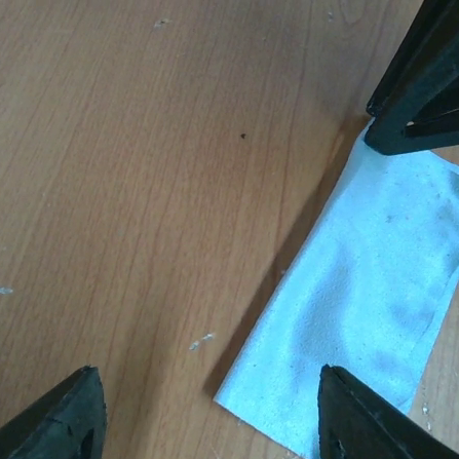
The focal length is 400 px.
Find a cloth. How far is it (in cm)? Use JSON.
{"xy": [359, 301], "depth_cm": 15.8}
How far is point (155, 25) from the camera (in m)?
0.174
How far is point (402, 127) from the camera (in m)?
0.155
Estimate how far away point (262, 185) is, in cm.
16.4
